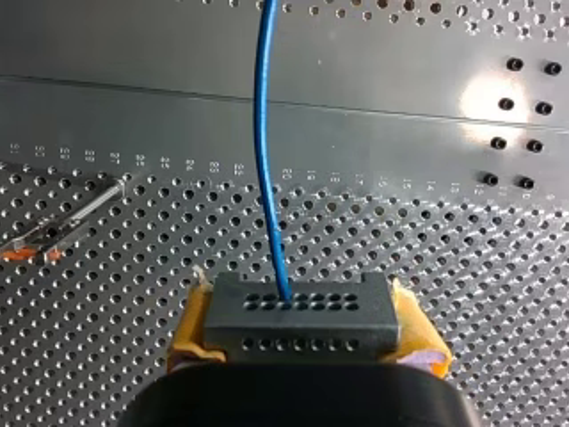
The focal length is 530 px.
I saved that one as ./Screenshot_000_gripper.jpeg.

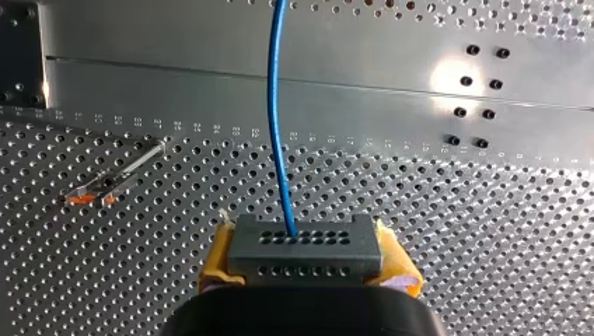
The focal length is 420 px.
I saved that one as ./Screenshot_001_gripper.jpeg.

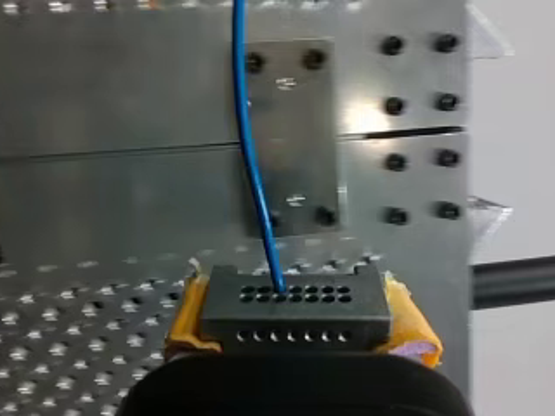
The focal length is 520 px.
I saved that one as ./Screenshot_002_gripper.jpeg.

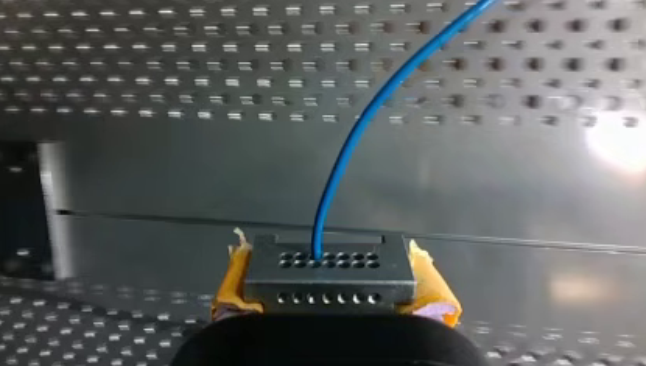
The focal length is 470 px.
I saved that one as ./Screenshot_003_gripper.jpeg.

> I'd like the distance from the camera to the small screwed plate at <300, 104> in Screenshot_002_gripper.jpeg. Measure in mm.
The small screwed plate at <300, 104> in Screenshot_002_gripper.jpeg sits about 267 mm away.
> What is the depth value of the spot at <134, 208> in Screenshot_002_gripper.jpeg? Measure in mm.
Its depth is about 270 mm.
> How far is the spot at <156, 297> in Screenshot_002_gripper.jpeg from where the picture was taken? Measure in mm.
Approximately 280 mm.
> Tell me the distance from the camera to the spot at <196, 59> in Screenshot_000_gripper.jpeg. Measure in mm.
I'd estimate 416 mm.
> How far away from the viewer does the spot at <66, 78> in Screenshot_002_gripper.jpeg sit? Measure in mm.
About 255 mm from the camera.
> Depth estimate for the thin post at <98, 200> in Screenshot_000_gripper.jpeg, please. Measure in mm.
The camera is 399 mm from the thin post at <98, 200> in Screenshot_000_gripper.jpeg.
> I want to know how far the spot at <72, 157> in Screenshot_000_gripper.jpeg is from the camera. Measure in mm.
The spot at <72, 157> in Screenshot_000_gripper.jpeg sits about 438 mm away.
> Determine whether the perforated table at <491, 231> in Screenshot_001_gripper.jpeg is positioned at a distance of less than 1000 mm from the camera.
Yep
